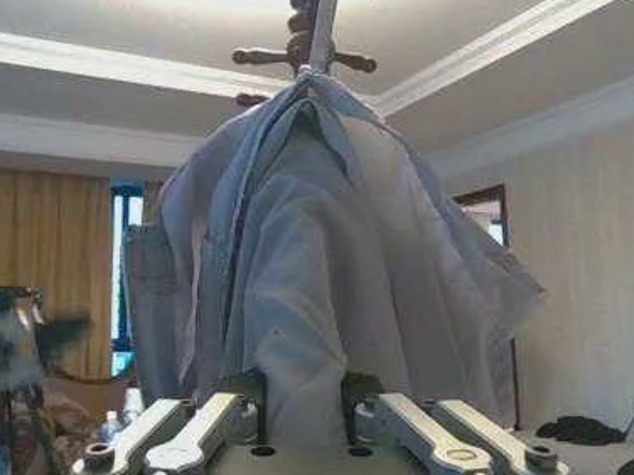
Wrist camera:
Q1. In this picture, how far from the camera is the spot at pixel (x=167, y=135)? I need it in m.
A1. Roughly 4.861 m

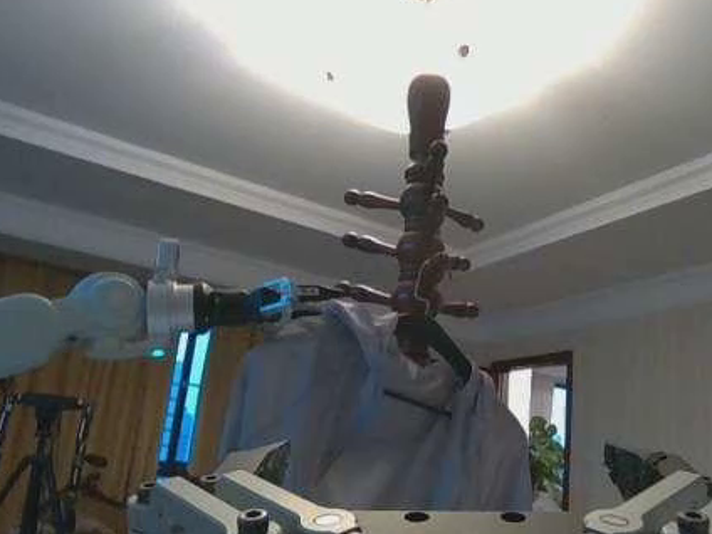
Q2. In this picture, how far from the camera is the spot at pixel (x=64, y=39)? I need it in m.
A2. Roughly 2.831 m

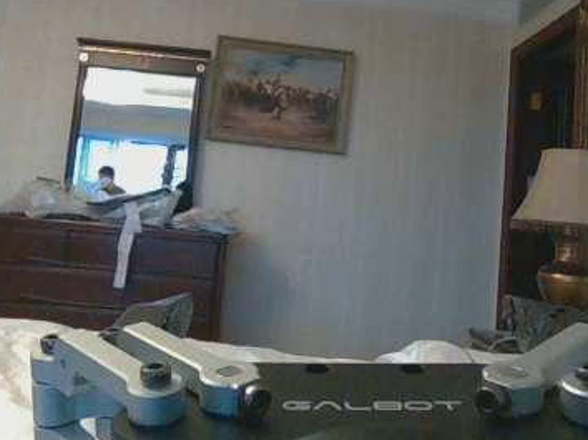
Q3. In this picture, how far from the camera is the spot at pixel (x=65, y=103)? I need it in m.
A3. Roughly 3.678 m

